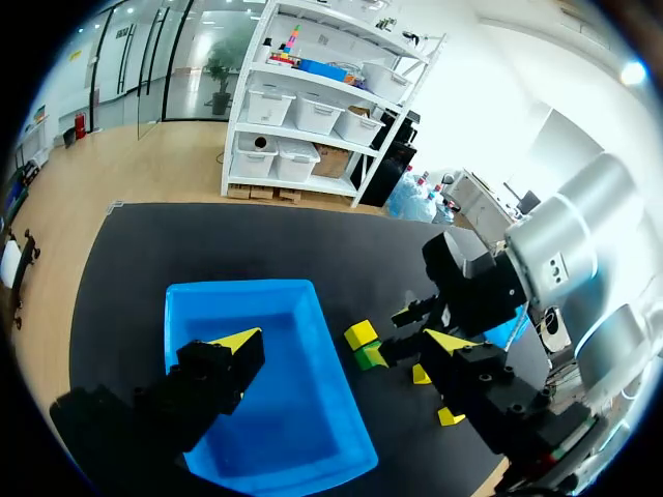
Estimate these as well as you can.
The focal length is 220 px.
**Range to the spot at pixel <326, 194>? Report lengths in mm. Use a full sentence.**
In this image, the depth of the spot at pixel <326, 194> is roughly 1868 mm.

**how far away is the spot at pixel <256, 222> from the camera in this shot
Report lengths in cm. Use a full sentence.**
Seen from the camera, the spot at pixel <256, 222> lies at a depth of 37.6 cm.

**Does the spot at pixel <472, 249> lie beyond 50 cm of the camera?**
yes

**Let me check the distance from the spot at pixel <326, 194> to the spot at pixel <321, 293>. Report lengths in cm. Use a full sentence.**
The estimated distance from the spot at pixel <321, 293> to the spot at pixel <326, 194> is 164.2 cm.

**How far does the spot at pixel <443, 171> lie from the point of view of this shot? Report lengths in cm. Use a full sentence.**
The spot at pixel <443, 171> is at a depth of 251.6 cm.

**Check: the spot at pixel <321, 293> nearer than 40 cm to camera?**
yes

